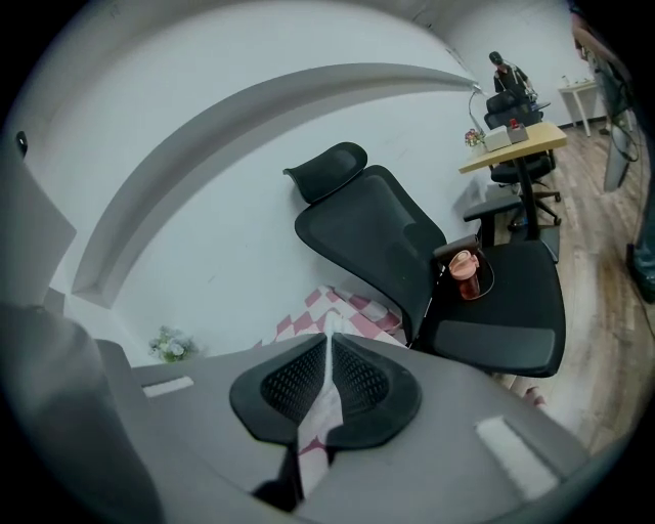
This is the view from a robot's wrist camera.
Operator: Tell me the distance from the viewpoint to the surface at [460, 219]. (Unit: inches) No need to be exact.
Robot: 36 inches
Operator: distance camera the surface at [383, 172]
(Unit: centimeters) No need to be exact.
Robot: 60 centimeters
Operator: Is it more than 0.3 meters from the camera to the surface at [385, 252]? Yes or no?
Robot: yes
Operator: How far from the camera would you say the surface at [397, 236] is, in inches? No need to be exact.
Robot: 21 inches
